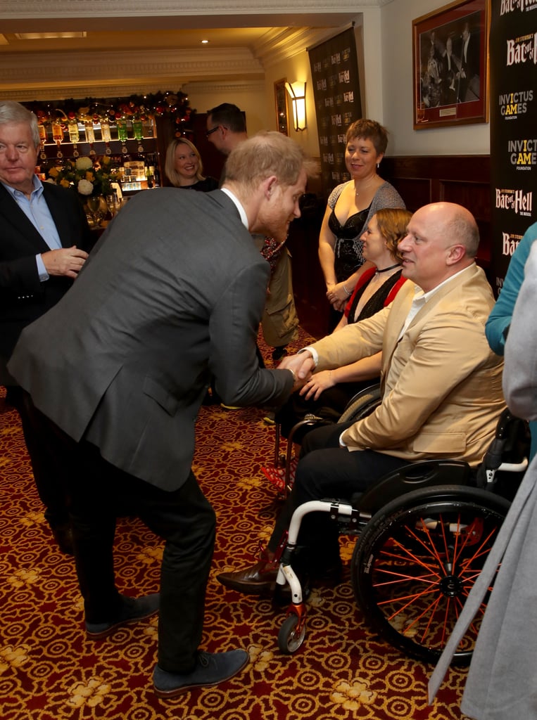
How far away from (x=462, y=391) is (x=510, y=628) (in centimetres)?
70

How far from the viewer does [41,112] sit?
30.1ft

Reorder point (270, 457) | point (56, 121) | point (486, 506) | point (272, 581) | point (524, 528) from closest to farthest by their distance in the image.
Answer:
1. point (524, 528)
2. point (486, 506)
3. point (272, 581)
4. point (270, 457)
5. point (56, 121)

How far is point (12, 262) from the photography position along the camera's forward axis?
2.12 metres

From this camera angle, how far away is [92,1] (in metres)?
4.00

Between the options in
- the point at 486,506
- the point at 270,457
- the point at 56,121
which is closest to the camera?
the point at 486,506

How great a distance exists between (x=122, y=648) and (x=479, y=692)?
121 centimetres

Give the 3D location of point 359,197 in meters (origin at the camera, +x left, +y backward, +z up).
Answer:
(-0.53, -3.59, 0.94)

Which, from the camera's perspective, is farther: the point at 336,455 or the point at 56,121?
the point at 56,121

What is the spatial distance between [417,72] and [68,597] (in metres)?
3.58

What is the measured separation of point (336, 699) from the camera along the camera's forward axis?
5.93 feet

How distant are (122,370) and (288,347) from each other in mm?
3578

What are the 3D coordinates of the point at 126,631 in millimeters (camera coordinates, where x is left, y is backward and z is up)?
(492, -2150, -939)

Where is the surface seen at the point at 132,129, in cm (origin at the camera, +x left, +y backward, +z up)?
(219, -1002, 372)

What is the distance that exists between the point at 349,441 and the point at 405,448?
0.58 feet

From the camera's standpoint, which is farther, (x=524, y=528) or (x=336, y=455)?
(x=336, y=455)

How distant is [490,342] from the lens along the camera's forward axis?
1.63 metres

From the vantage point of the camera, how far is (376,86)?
4.55m

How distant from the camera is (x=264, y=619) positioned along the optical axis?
84.8 inches

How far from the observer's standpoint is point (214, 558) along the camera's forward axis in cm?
249

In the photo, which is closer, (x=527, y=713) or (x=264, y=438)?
(x=527, y=713)

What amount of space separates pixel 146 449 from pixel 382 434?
0.71 meters

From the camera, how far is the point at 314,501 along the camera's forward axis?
6.00 ft
